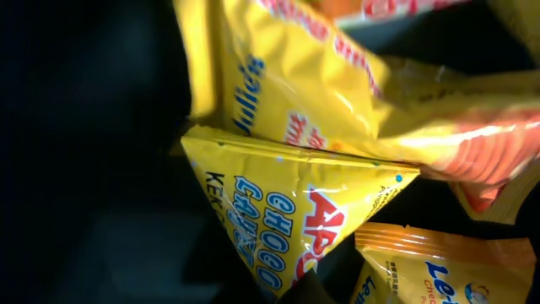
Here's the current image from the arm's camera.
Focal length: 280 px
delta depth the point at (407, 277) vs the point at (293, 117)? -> About 0.038 meters
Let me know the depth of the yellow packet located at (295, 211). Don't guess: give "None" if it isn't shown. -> About 0.061 meters
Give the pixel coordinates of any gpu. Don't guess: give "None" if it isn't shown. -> None
